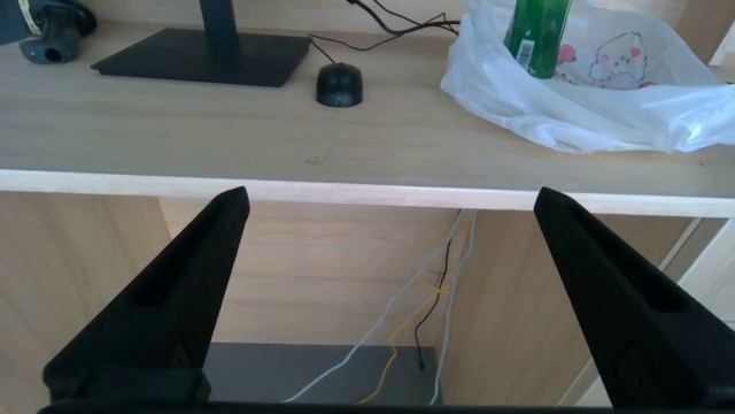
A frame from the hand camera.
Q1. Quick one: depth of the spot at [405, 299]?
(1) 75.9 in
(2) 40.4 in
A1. 2

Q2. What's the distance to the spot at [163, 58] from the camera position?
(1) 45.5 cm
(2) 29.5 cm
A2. 1

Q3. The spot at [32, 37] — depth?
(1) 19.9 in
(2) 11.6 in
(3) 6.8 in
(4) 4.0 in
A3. 1

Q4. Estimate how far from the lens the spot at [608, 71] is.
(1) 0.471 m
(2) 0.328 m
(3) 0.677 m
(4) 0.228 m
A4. 1

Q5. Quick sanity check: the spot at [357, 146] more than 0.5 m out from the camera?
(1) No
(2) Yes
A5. 1

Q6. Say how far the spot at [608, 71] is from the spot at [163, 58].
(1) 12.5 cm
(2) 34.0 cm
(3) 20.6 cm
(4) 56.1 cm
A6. 4

